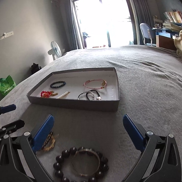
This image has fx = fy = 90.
- measured depth of the beads @ (60, 158) (mm): 103
- camera-to-bed @ (151, 91) distance (mm): 219
- the point at (126, 84) distance from lens (mm): 272
- less depth (the point at (130, 48) vs the tray @ (74, 105)): tray @ (74, 105)
- lens-to-point at (71, 91) distance (mm): 285
- estimated depth of the point at (79, 40) (mm): 2258
- camera-to-point at (89, 117) distance (mm): 188
- farther item, the point at (55, 131) vs the point at (127, 81): point at (127, 81)
